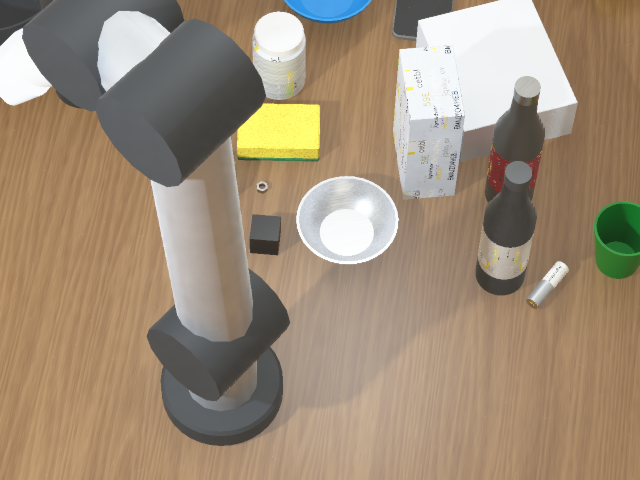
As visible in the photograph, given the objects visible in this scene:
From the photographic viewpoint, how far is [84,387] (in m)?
2.388

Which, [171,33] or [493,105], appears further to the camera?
[493,105]

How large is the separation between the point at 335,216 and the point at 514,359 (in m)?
0.285

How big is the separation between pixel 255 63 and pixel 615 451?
655 millimetres

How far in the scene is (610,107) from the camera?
102.15 inches

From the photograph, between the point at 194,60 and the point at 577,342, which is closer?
the point at 194,60

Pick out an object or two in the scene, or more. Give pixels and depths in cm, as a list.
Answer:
- sponge (281,133): 253.1 cm
- block (265,234): 245.5 cm

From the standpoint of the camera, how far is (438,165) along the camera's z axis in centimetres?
246.1

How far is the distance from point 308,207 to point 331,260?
8.6cm

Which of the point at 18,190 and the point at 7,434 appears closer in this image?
the point at 7,434

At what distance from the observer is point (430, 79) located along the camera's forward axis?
2.396m

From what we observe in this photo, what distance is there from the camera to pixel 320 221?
2.498m

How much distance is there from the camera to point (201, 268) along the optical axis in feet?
6.781

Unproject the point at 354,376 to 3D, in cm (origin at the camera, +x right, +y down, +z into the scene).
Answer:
(4.0, 16.0, 239.9)

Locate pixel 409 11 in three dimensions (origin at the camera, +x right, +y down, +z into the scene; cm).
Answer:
(11.6, -29.7, 265.6)

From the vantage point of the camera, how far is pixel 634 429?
2370 mm

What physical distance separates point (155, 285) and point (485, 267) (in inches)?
15.58

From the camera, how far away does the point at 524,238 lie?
7.699 ft
